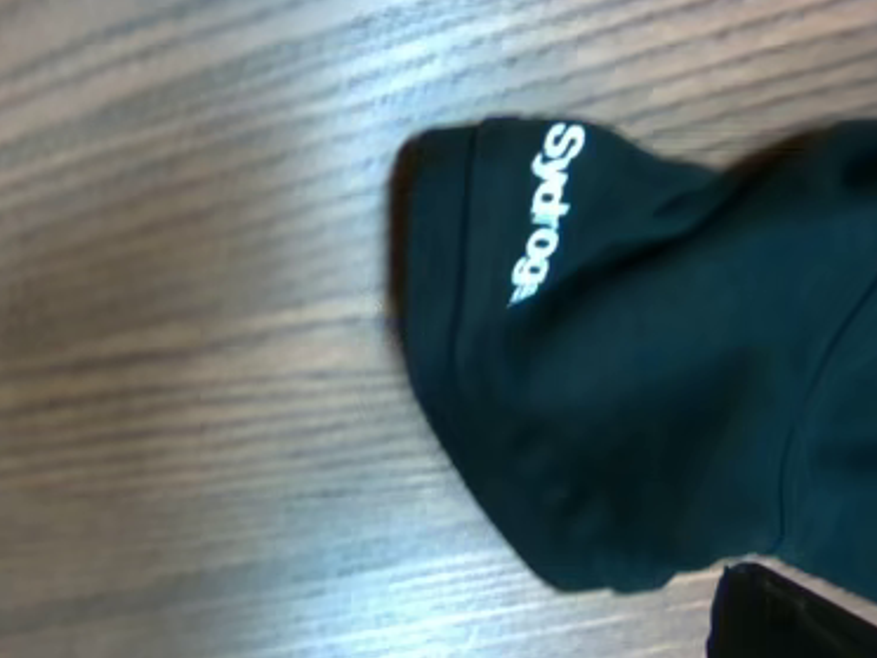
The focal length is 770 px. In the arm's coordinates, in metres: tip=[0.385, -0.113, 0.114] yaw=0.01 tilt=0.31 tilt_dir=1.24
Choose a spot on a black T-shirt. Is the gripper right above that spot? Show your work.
Black T-shirt: pixel (767, 364)
Where the gripper would land: (306, 369)
Gap right in the image ≈ 0.133 m
Gap up in the image ≈ 0.001 m
Image right, in the arm's axes = (cos(yaw), sin(yaw)) = (cos(0.01), sin(0.01)) = (1.000, 0.010)
Image up, in the arm's axes = (-sin(yaw), cos(yaw)) = (-0.010, 1.000)
Move = gap right · image right + gap up · image up = 0.133 · (1.000, 0.010) + 0.001 · (-0.010, 1.000) = (0.133, 0.002) m
New position = tip + move = (0.385, -0.113) + (0.133, 0.002) = (0.518, -0.111) m
Distance to move = √(0.133² + 0.002²) = 0.133 m
Lined up (within 0.02 m)? 0.133 ≥ 0.02, so no
